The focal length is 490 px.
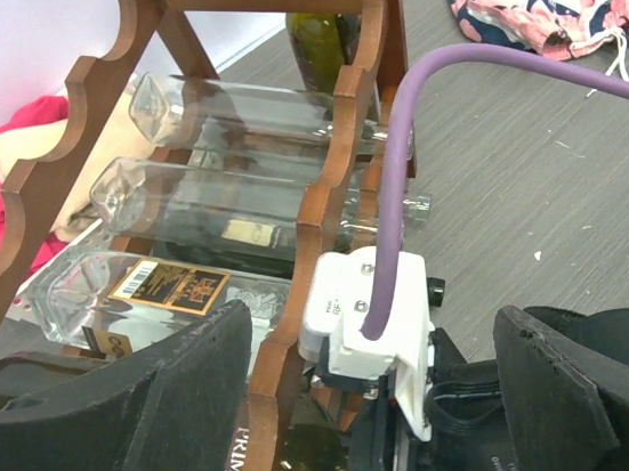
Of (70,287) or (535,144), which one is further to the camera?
(535,144)

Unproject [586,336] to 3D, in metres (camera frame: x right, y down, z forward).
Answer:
(0.079, 0.030, 0.134)

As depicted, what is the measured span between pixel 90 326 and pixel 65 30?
42.1 centimetres

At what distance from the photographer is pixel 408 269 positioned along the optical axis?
0.196 meters

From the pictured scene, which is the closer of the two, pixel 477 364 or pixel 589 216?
pixel 477 364

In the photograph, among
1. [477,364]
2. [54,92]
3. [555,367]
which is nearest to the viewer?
[555,367]

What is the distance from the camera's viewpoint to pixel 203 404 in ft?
0.364

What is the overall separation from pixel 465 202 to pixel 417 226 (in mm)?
63

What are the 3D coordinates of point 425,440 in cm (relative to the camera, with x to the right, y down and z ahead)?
(4.7, 8.7, 20.1)

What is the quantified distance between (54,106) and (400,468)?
0.624 meters

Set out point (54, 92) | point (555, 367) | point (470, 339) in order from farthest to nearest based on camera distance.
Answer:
point (54, 92) > point (470, 339) > point (555, 367)

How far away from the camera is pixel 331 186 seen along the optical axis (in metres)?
0.300

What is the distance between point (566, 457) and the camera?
0.083 meters

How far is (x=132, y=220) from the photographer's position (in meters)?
0.445

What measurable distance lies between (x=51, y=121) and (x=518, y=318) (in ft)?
2.179

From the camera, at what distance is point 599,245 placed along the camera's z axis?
494 mm

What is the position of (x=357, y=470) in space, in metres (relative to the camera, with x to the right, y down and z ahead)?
(0.018, 0.097, 0.199)

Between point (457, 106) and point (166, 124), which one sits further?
point (457, 106)

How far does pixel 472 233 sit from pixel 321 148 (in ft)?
0.688

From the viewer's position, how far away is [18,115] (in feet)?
2.103

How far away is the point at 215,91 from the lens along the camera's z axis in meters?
0.474

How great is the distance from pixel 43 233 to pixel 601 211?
52.4cm

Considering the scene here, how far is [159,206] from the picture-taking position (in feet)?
1.441
